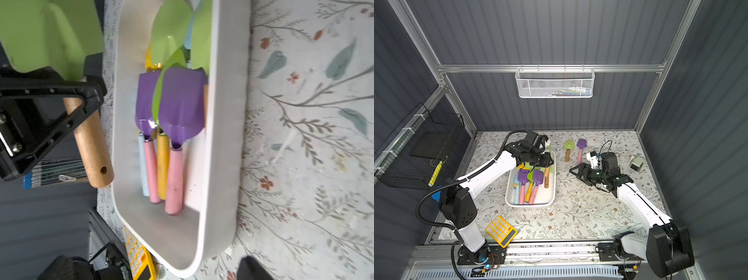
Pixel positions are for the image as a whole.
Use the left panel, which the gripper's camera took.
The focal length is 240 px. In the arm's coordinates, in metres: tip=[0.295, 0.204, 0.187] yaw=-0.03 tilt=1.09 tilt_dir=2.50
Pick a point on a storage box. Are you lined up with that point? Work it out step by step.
Storage box: pixel (230, 68)
Where the gripper would land if it went straight down: (351, 213)
Gap right in the image ≈ -0.076 m
Gap up in the image ≈ 0.120 m
Image right, in the arm's axes = (cos(yaw), sin(yaw)) = (cos(-0.03), sin(-0.03)) = (1.000, -0.030)
Image up, in the arm's axes = (-sin(yaw), cos(yaw)) = (0.030, 1.000)
Move = gap right × image right + gap up × image up = -0.076 × (1.000, -0.030) + 0.120 × (0.030, 1.000) = (-0.072, 0.122) m
Goal = tip + move = (0.295, 0.204) + (-0.072, 0.122) = (0.223, 0.326) m
Distance to move = √((-0.072)² + 0.122²) = 0.142 m
Lined up (within 0.02 m)? 0.142 ≥ 0.02, so no
